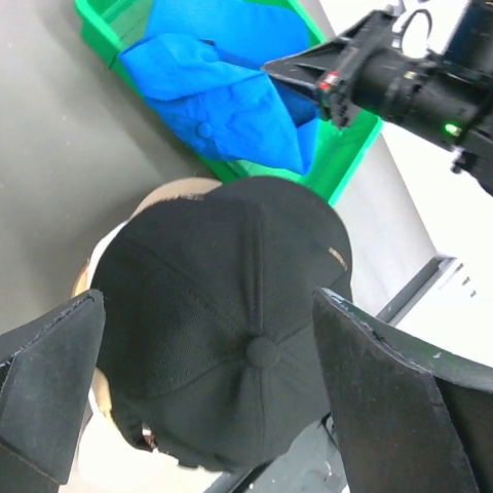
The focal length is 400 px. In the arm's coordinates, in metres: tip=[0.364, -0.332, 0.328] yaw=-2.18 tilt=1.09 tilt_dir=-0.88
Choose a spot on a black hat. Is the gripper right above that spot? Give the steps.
Black hat: at (209, 279)
Where the gripper would land: (148, 302)
Offset right in the picture: about 0.025 m
Offset up in the picture: about 0.011 m
Picture right, in the arm's axes = (cos(yaw), sin(yaw)) = (cos(-2.18), sin(-2.18)) = (-0.572, -0.820)
Picture up, in the arm's axes = (-sin(yaw), cos(yaw)) = (0.820, -0.572)
Move = offset right * picture right + offset up * picture up = 0.025 * (-0.572, -0.820) + 0.011 * (0.820, -0.572) = (-0.005, -0.027) m
New position = tip + move = (0.364, -0.332) + (-0.005, -0.027) = (0.359, -0.359) m
Length of the move = sqrt((-0.005)^2 + (-0.027)^2) = 0.027 m
Lined up (within 0.02 m)? 0.027 >= 0.02, so no
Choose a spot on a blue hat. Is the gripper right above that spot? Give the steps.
Blue hat: at (196, 61)
Where the gripper would land: (148, 302)
Offset right in the picture: about 0.073 m
Offset up in the picture: about 0.219 m
Picture right, in the arm's axes = (cos(yaw), sin(yaw)) = (cos(-2.18), sin(-2.18)) = (-0.572, -0.820)
Picture up, in the arm's axes = (-sin(yaw), cos(yaw)) = (0.820, -0.572)
Move = offset right * picture right + offset up * picture up = 0.073 * (-0.572, -0.820) + 0.219 * (0.820, -0.572) = (0.138, -0.185) m
New position = tip + move = (0.364, -0.332) + (0.138, -0.185) = (0.502, -0.517) m
Length of the move = sqrt(0.138^2 + (-0.185)^2) = 0.231 m
Lined up (within 0.02 m)? 0.231 >= 0.02, so no
